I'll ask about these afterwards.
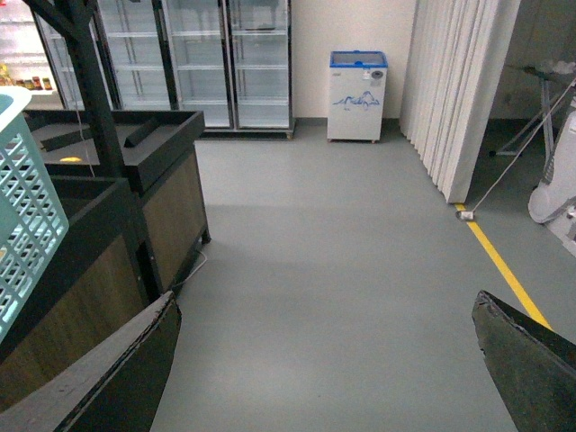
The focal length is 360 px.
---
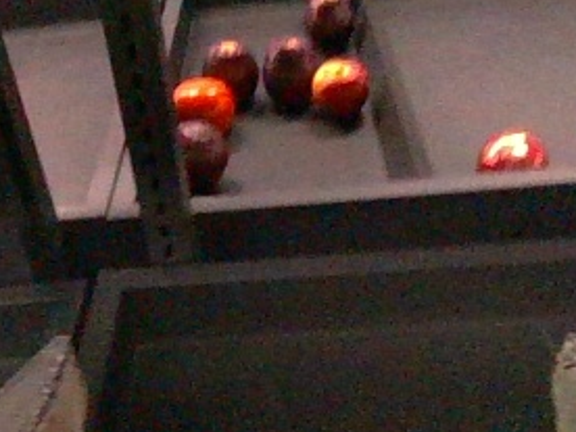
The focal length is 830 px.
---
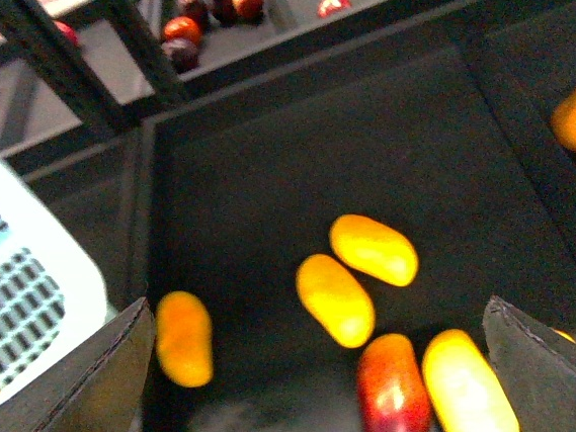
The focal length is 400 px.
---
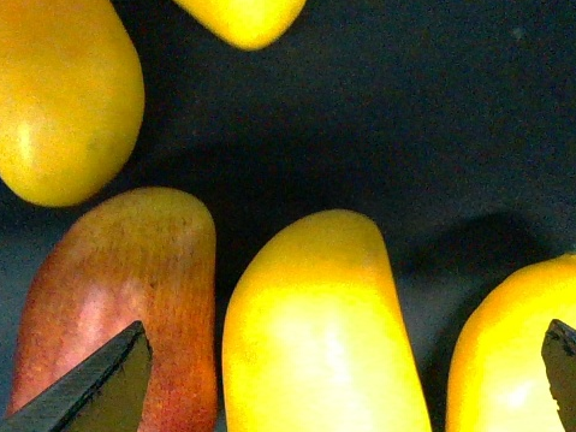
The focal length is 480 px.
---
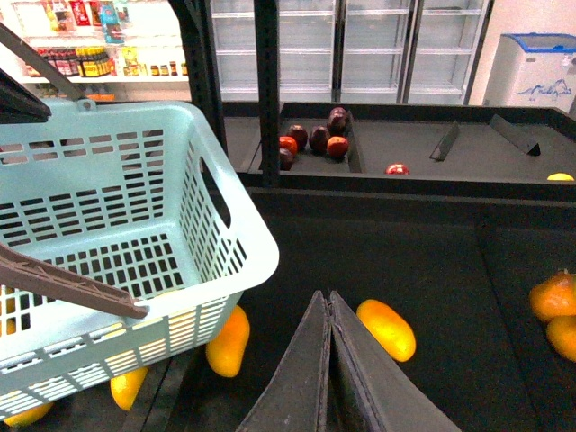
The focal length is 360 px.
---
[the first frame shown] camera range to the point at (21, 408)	61 mm.
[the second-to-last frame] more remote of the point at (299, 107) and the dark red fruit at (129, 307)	The point at (299, 107).
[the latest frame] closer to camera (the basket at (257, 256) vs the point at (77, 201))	The basket at (257, 256).
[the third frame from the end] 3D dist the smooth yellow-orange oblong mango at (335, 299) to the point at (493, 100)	391 mm.
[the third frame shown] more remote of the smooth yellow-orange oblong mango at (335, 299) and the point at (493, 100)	The point at (493, 100).
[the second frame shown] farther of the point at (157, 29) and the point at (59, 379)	The point at (157, 29).
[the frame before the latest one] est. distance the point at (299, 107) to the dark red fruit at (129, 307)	104 mm.
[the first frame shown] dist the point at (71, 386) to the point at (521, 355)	94 mm.
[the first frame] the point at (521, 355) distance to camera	80 mm.
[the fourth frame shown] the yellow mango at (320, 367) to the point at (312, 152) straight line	91 mm.
